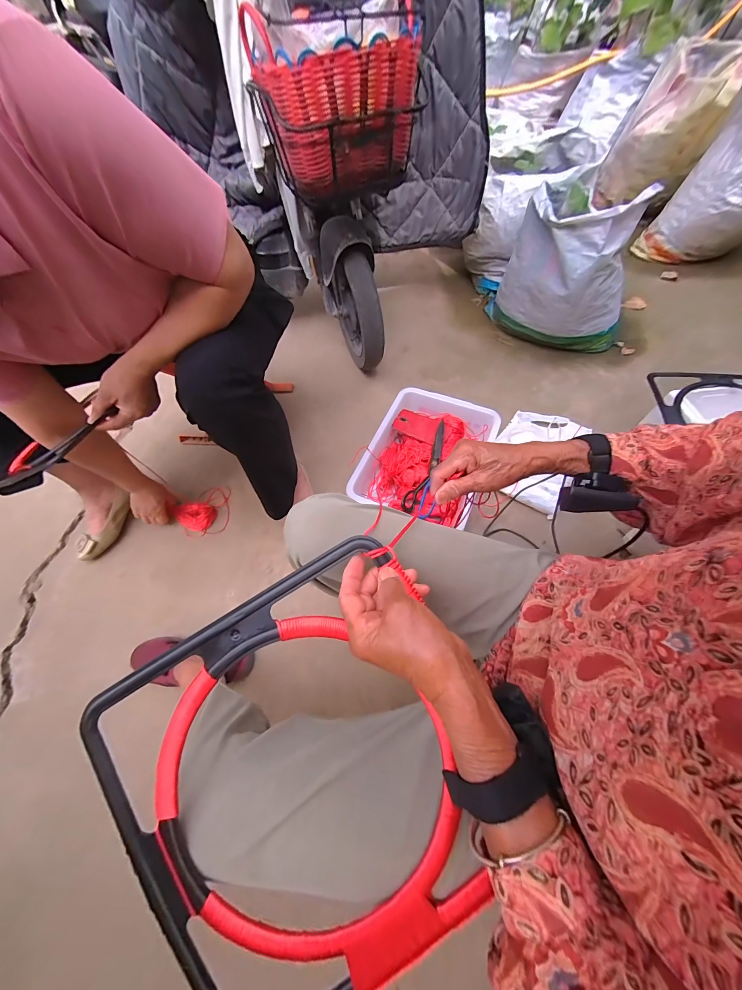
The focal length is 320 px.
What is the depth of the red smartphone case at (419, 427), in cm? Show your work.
Edges: (394, 418), (436, 431)
Physical span ≈ 12.8 cm
Apparent span = sqrt((436 - 394)^2 + (431 - 418)^2) = 44 px
Distance from the camera = focal length * physical span / apparent span = 320 * 12.8 / 44 = 93.1 cm
